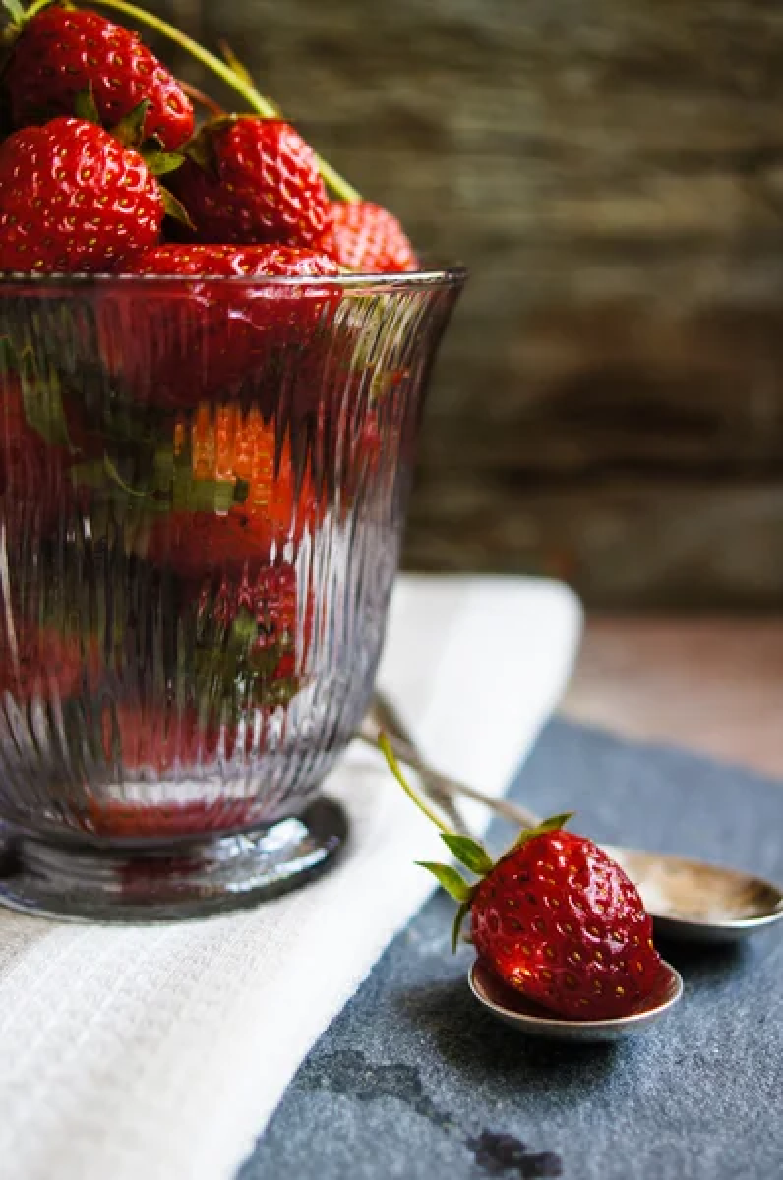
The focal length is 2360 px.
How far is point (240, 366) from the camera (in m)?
0.365
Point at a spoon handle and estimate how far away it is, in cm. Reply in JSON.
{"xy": [447, 779], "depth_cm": 44.9}
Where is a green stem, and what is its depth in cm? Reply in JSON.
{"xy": [406, 783], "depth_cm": 37.5}
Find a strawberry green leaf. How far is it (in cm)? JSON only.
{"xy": [42, 402], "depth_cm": 36.1}
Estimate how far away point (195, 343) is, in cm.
36.0
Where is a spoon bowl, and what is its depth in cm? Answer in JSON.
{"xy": [565, 1027], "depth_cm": 35.7}
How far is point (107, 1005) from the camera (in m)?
0.357
